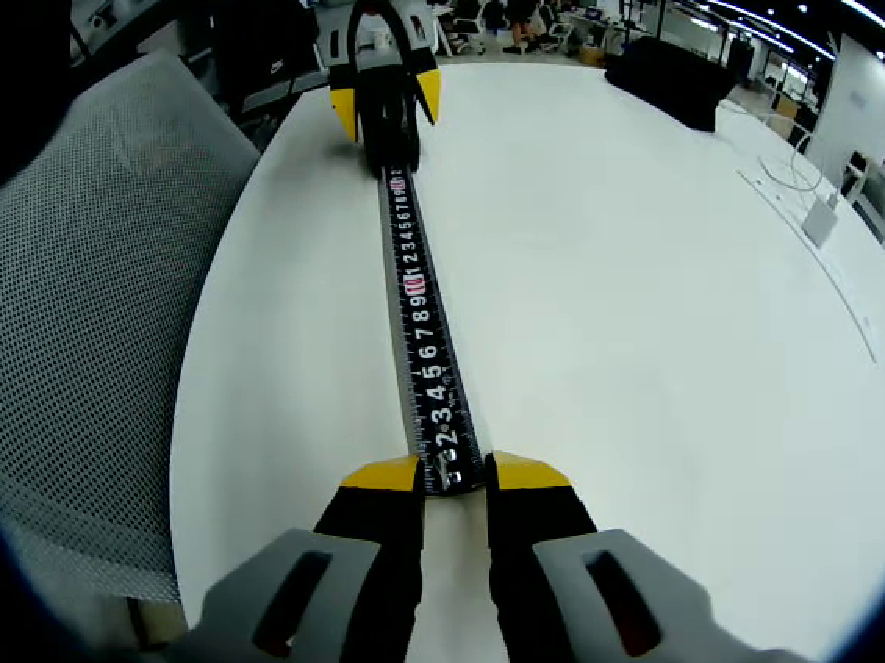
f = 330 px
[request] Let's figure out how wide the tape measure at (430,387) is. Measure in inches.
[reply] 1.0 inches
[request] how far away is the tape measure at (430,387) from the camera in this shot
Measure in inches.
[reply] 5.3 inches
